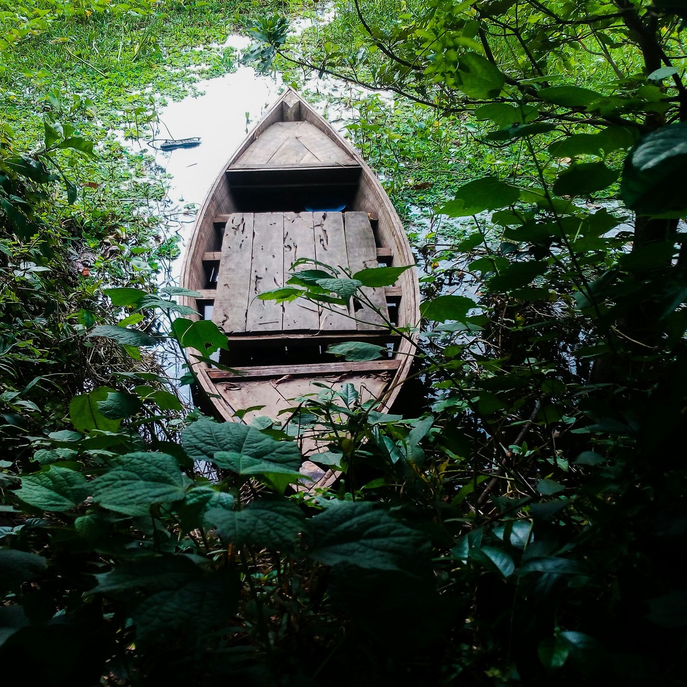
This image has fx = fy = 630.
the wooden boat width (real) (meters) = 1.34
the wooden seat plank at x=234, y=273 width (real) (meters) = 0.17
